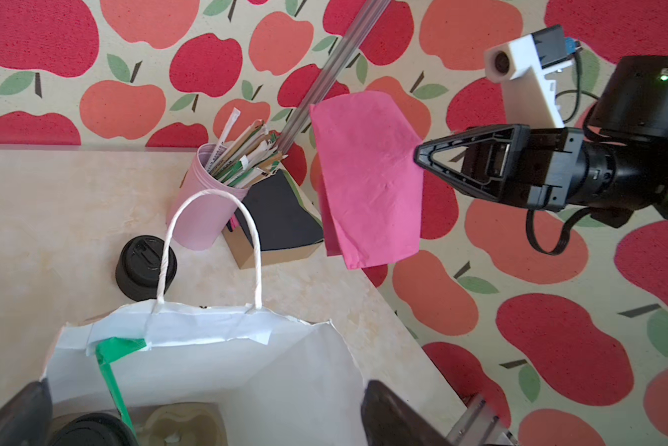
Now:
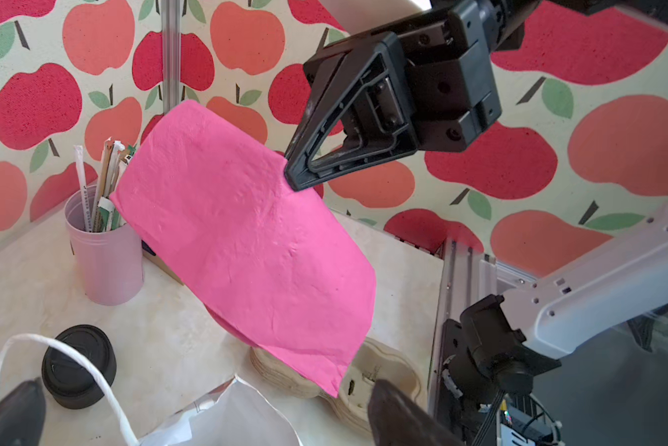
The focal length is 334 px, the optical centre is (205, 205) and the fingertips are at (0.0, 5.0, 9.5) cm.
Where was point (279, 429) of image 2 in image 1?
[344, 379]
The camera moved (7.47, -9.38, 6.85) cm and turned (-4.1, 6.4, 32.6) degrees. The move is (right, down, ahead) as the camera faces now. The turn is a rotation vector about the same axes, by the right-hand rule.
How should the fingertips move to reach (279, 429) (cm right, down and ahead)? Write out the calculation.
In image 1: (344, 379)
Lens distortion: small
Without the rotation = (344, 379) rotated by (4.1, -6.4, -32.6) degrees = (360, 259)
Shift in y = 259 - 429 = -170 px
Pixels from centre = 259 - 205 = 54 px
Depth = (focal length × move down - pixels from centre × move ahead) / shift = (334 × (-9.38) - 54 × 6.85) / (-170) = (-3132.92 - 369.9) / (-170) = -3502.82 / (-170) = 20.6 cm
Right of the camera ≈ 4.6 cm
Down from the camera ≈ 13.0 cm
From the fingertips = (right, down, depth) - fingertips = (4.6, 13.0, 20.6) - (0.0, 5.0, 9.5) = (4.6, 8.0, 11.1) cm
Between the fingers? no
